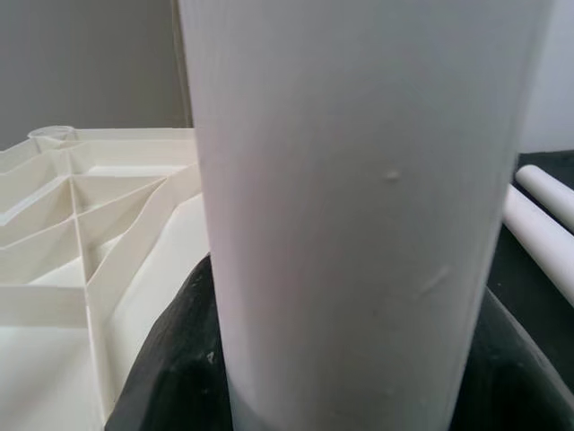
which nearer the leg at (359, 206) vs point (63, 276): The leg at (359, 206)
